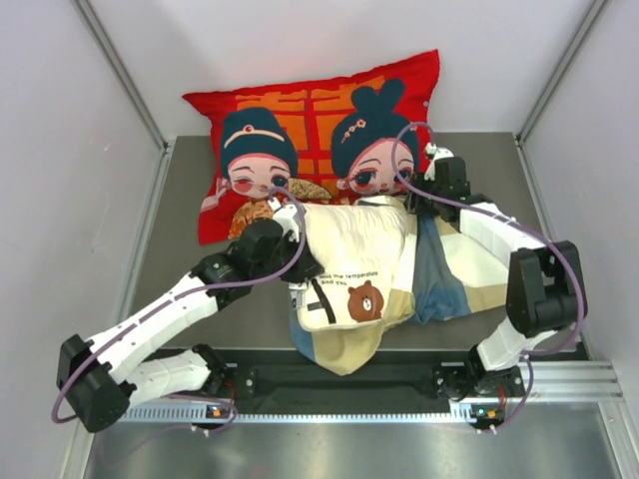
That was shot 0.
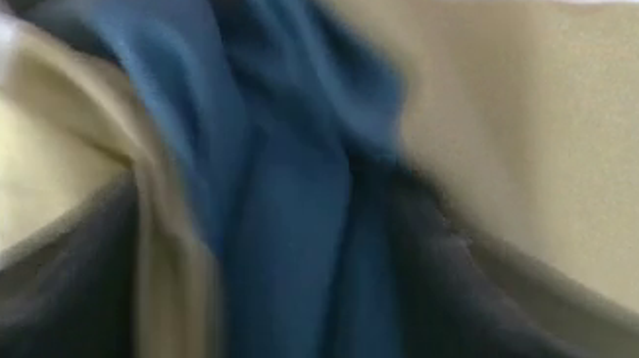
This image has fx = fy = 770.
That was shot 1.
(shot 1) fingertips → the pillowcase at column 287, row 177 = 1 cm
